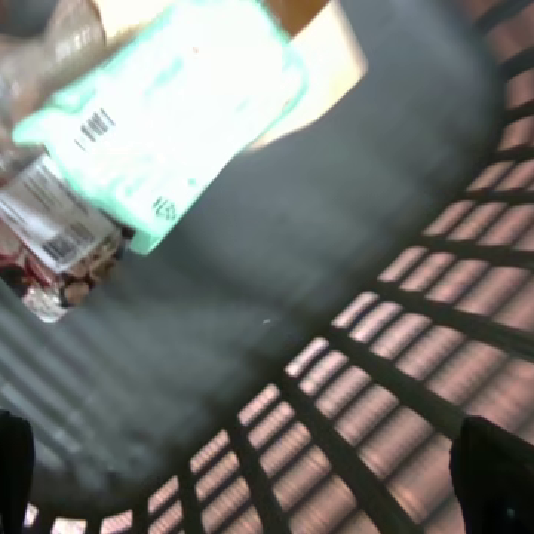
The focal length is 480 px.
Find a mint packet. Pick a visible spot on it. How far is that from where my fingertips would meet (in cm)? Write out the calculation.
Where the fingertips would meet: pixel (230, 438), depth: about 9.5 cm
Mint packet: pixel (143, 128), depth: about 21.2 cm
Forward = object depth - fingertip depth = 21.2 - 9.5 = 11.7 cm
Right of the fingertips: about -4.0 cm
Down from the fingertips: about -9.5 cm
Total distance = sqrt(forward^2 + right^2 + down^2) = sqrt(11.7^2 + (-4.0)^2 + (-9.5)^2) = 15.6 cm
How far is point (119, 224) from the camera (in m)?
0.240
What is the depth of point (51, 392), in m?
0.270
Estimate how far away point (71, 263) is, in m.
0.243
